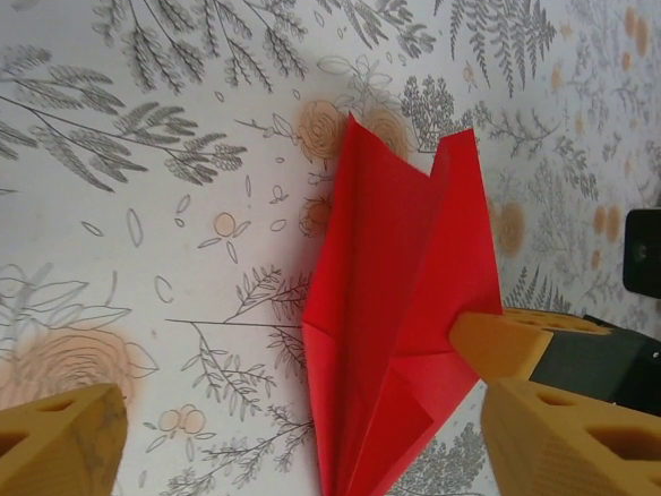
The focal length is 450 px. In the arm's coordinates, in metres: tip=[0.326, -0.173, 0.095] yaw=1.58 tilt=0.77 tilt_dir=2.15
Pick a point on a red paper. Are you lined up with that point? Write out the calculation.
Red paper: pixel (408, 254)
Spot straight below the gripper: (154, 326)
Offset right in the image ≈ 0.087 m
Offset up in the image ≈ 0.023 m
Image right, in the arm's axes = (cos(yaw), sin(yaw)) = (cos(1.58), sin(1.58)) = (-0.009, 1.000)
Image up, in the arm's axes = (-sin(yaw), cos(yaw)) = (-1.000, -0.009)
Move = offset right × image right + offset up × image up = 0.087 × (-0.009, 1.000) + 0.023 × (-1.000, -0.009) = (-0.024, 0.087) m
Target = tip + move = (0.326, -0.173) + (-0.024, 0.087) = (0.302, -0.086) m
Distance to move = √((-0.024)² + 0.087²) = 0.090 m
Lined up (within 0.02 m)? 0.090 ≥ 0.02, so no
